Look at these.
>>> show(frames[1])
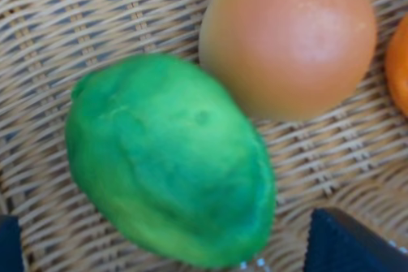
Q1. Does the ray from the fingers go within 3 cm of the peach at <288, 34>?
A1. no

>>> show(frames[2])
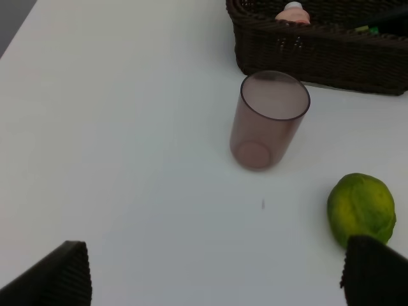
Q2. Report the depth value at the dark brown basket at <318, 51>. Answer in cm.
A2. 47.4 cm

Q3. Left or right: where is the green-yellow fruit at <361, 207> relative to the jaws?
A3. right

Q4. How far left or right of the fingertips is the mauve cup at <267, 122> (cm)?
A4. 5.4 cm to the right

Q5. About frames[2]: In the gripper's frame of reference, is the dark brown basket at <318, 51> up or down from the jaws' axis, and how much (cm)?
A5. 0.6 cm up

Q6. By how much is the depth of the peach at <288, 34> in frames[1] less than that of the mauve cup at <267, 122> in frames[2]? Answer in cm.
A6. 18.4 cm

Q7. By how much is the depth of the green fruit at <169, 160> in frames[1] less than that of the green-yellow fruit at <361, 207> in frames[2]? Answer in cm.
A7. 21.8 cm

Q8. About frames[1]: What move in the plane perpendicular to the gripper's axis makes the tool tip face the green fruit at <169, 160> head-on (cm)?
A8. 0.2 cm to the right; 0.6 cm up

